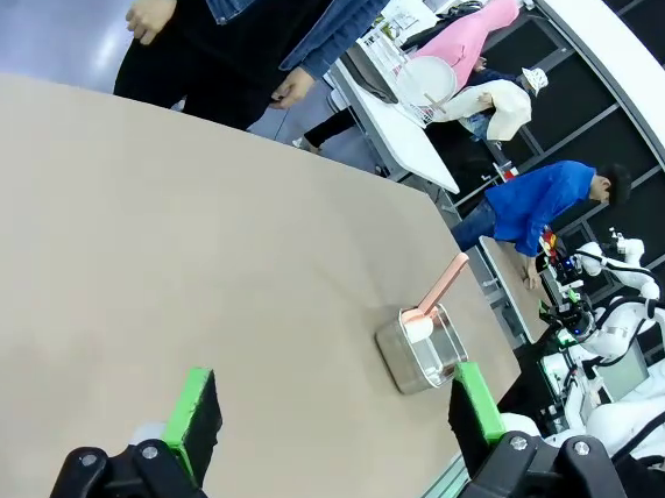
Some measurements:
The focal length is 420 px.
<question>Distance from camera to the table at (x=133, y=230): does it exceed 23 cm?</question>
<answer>Yes.</answer>
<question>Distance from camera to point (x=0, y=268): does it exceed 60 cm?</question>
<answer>No.</answer>
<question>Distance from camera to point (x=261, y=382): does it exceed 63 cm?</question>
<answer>No.</answer>
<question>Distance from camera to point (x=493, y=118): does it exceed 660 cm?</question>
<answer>No.</answer>
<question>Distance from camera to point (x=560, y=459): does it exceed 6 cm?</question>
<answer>Yes.</answer>
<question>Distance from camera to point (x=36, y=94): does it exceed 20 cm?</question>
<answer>Yes.</answer>
